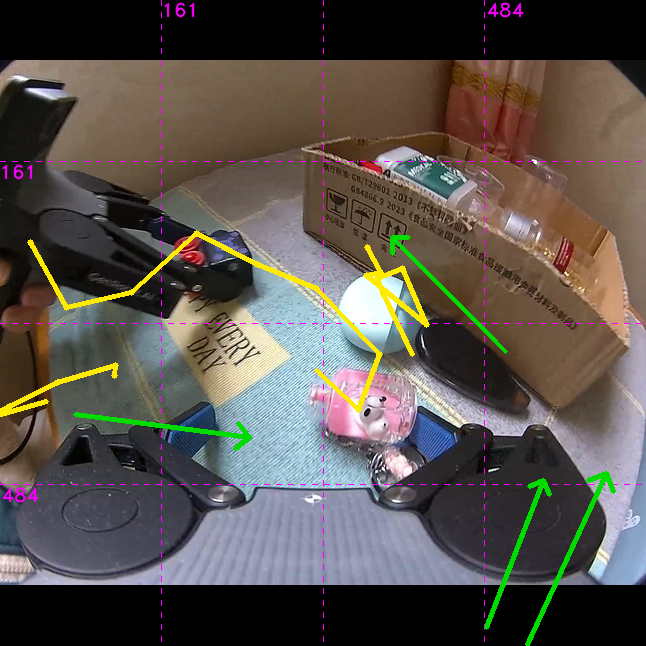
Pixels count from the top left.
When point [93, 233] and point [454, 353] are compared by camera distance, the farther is point [454, 353].
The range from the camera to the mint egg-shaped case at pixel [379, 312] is 17.2cm.
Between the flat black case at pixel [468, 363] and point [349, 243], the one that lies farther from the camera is point [349, 243].
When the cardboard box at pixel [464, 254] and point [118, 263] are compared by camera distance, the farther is the cardboard box at pixel [464, 254].
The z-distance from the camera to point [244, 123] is 36.2cm.
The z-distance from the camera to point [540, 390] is 15.1cm.
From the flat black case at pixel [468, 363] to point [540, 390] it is 5.8cm.
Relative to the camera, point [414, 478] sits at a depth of 6.2cm.
